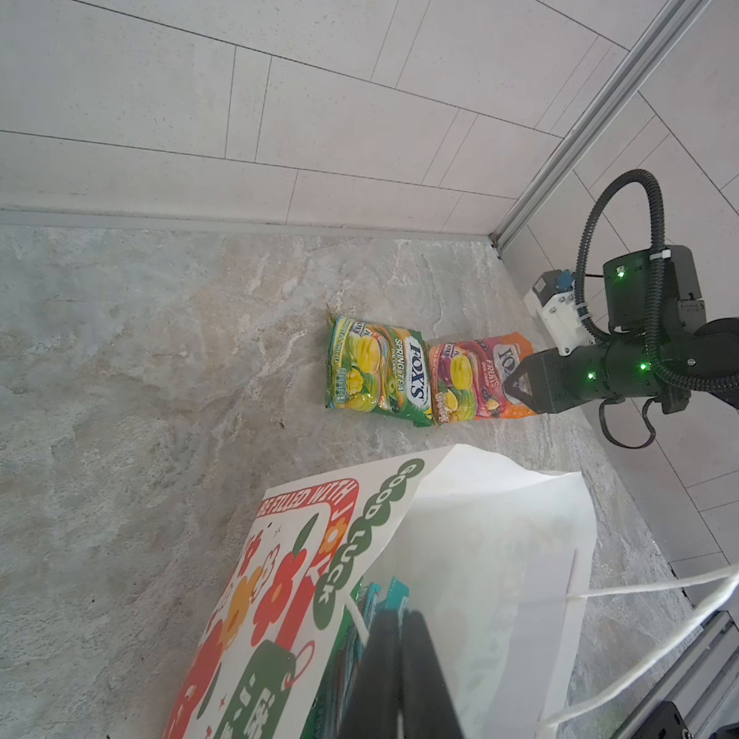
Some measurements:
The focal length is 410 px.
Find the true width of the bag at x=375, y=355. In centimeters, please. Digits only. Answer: 13.7
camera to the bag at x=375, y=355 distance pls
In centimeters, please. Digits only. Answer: 52.4
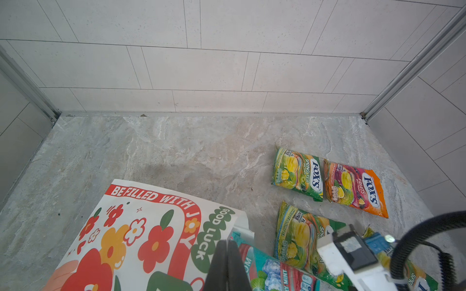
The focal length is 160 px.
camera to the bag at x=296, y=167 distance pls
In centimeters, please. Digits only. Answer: 46.0
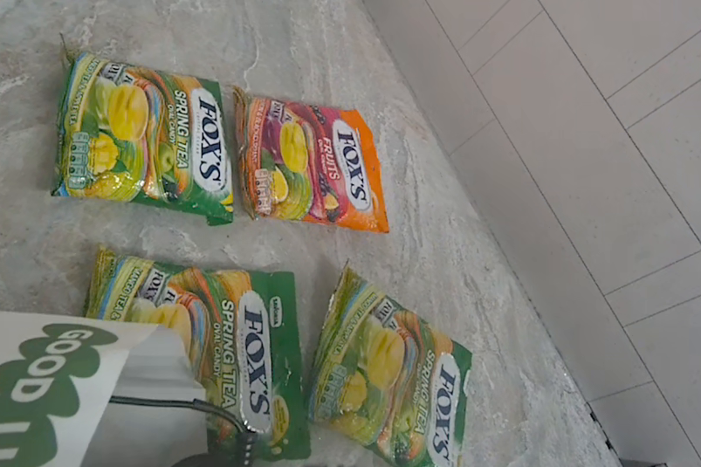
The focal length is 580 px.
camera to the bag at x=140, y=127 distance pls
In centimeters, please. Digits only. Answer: 46.9
